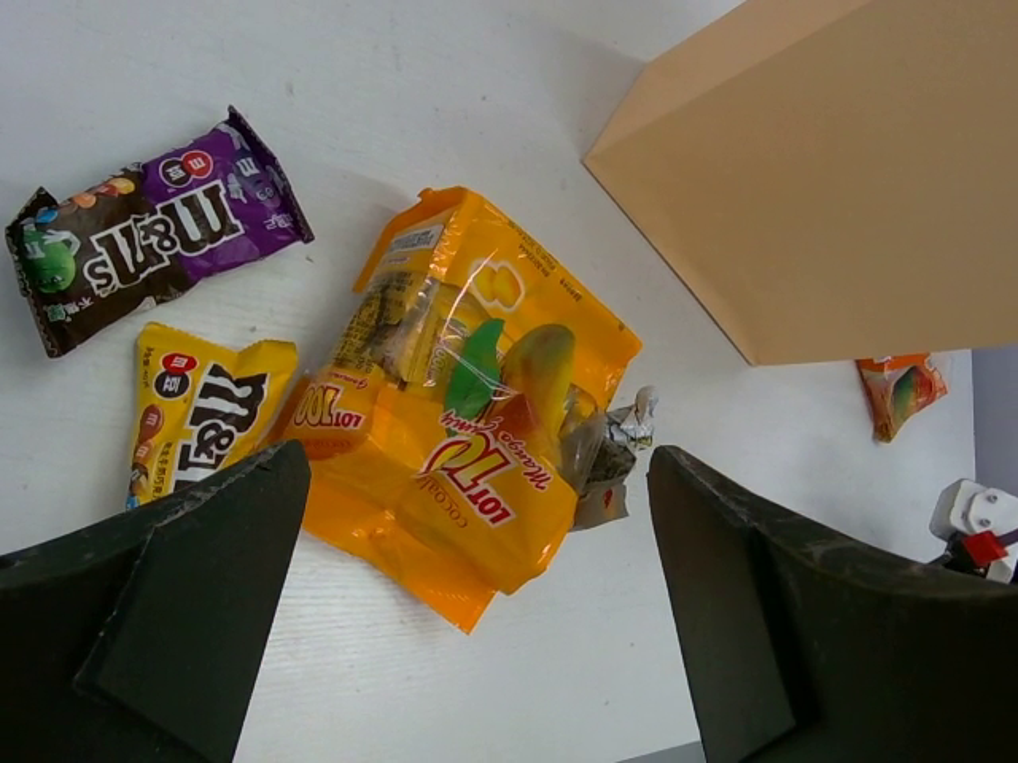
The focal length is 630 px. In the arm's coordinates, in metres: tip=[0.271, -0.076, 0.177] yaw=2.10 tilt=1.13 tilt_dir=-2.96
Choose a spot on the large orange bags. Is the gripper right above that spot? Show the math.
Large orange bags: pixel (423, 526)
Going straight down, the gripper lands at: (314, 463)
Error right in the image ≈ 0.058 m
Error up in the image ≈ -0.028 m
Image right, in the arm's axes = (cos(yaw), sin(yaw)) = (cos(2.10), sin(2.10)) = (-0.505, 0.863)
Image up, in the arm's axes = (-sin(yaw), cos(yaw)) = (-0.863, -0.505)
Move = error right · image right + error up · image up = 0.058 · (-0.505, 0.863) + (-0.028) · (-0.863, -0.505) = (-0.005, 0.064) m
Target = tip + move = (0.271, -0.076) + (-0.005, 0.064) = (0.266, -0.012) m
Length of the move = √((-0.005)² + 0.064²) = 0.064 m
Lined up (within 0.02 m)? 0.064 ≥ 0.02, so no
